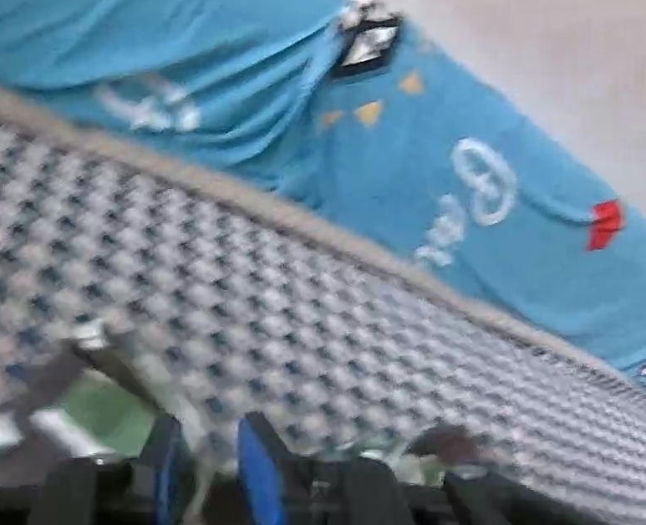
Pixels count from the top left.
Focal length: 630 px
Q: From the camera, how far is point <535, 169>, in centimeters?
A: Around 56.0cm.
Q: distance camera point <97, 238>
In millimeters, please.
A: Around 326mm.
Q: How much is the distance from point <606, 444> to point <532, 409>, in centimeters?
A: Around 12.9cm.
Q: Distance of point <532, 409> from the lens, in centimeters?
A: Around 51.0cm.
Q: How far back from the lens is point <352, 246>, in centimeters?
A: Around 49.1cm.
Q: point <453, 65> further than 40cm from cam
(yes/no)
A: Yes.
